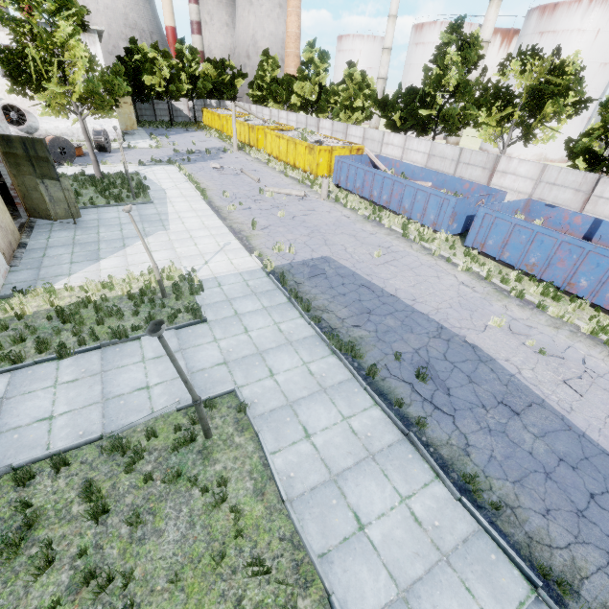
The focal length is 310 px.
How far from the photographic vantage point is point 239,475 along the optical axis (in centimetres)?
619

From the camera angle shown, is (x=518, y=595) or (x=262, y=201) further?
(x=262, y=201)

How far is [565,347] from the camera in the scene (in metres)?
10.1

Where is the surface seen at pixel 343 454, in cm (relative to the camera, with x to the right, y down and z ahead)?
(86, 325, 668)

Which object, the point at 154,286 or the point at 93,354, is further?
the point at 154,286

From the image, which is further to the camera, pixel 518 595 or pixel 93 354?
pixel 93 354

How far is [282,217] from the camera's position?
18.6m

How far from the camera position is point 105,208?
58.6 ft

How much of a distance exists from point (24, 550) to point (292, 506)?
4.42 meters

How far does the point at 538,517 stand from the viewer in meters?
5.92

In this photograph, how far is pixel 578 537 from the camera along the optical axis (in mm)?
5685

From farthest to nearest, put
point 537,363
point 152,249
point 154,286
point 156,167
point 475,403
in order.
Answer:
point 156,167 → point 152,249 → point 154,286 → point 537,363 → point 475,403

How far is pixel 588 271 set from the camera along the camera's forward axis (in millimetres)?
12098

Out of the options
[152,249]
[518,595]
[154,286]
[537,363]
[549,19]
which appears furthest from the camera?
[549,19]

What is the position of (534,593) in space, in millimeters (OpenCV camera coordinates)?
(3736, 4681, 4996)

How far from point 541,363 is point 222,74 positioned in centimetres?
6612

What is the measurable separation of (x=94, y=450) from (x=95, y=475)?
57 cm

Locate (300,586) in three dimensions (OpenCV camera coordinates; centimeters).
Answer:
(-6, 446, 487)

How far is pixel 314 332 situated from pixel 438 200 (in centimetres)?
1220

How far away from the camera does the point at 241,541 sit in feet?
17.4

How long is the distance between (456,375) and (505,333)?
3.14m

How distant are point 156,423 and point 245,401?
80.2 inches

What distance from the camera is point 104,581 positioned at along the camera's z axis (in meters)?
4.76
